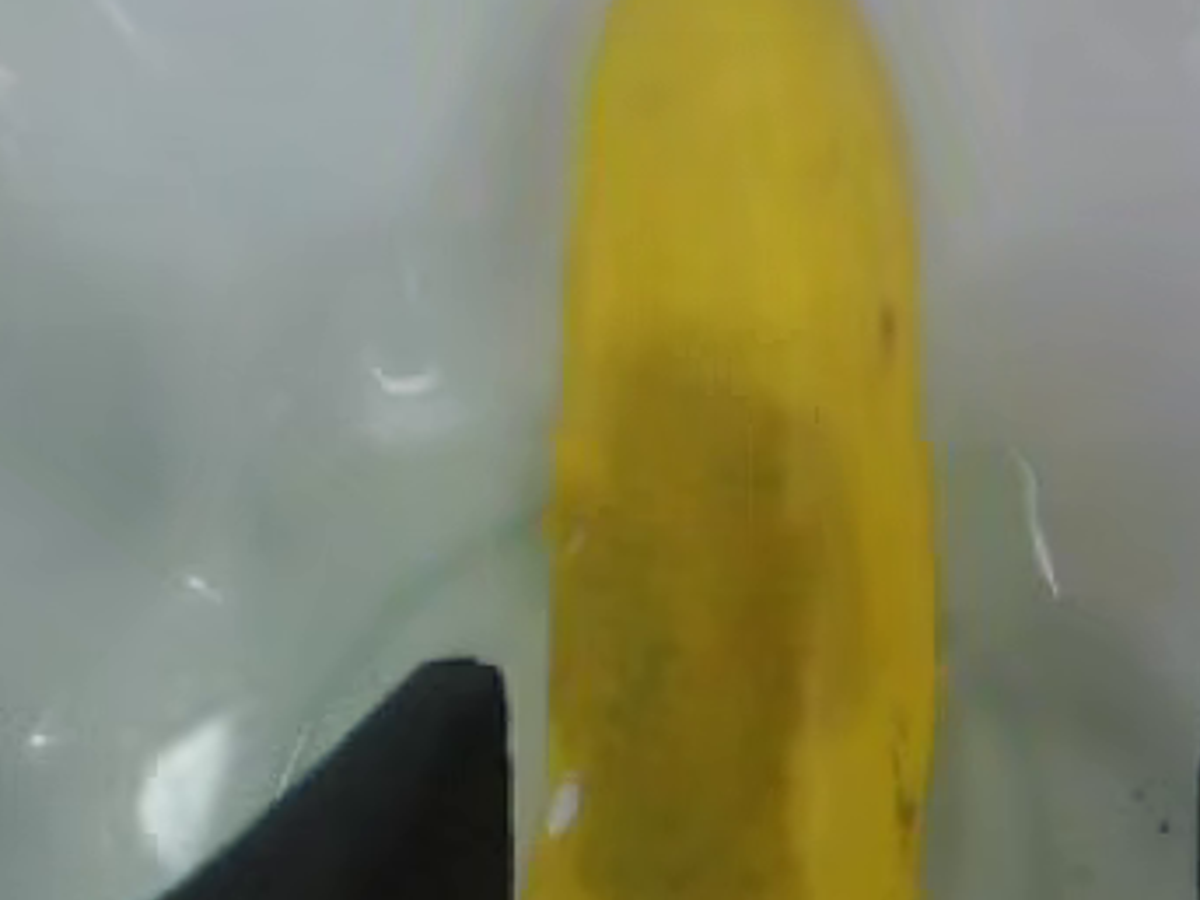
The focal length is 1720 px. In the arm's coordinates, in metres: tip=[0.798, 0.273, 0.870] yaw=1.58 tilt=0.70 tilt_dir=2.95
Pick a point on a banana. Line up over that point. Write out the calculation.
Banana: pixel (743, 562)
Where the gripper would land: (786, 807)
Offset right in the picture ~ -0.005 m
Offset up in the picture ~ 0.022 m
Picture right, in the arm's axes = (cos(yaw), sin(yaw)) = (cos(1.58), sin(1.58)) = (-0.009, 1.000)
Picture up, in the arm's axes = (-sin(yaw), cos(yaw)) = (-1.000, -0.009)
Move = offset right * picture right + offset up * picture up = -0.005 * (-0.009, 1.000) + 0.022 * (-1.000, -0.009) = (-0.022, -0.005) m
Target = tip + move = (0.798, 0.273) + (-0.022, -0.005) = (0.776, 0.268) m
Distance to move = sqrt((-0.022)**2 + (-0.005)**2) = 0.023 m
Lined up to begin with (within 0.02 m)? 0.023 >= 0.02, so no
